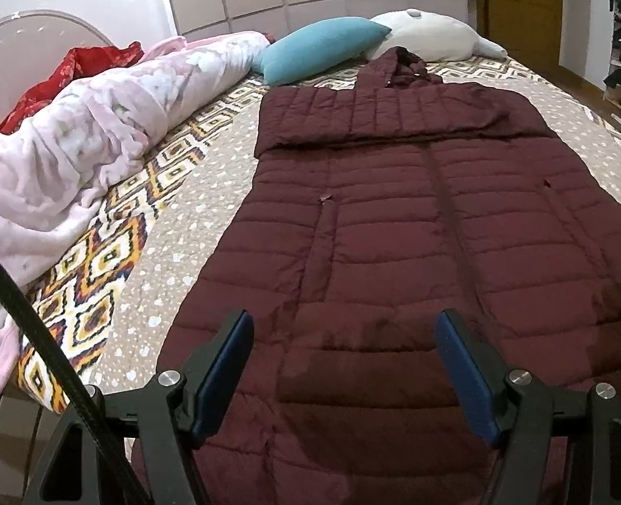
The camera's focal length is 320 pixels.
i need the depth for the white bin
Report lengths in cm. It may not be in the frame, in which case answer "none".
none
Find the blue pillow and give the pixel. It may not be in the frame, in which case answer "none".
(320, 47)
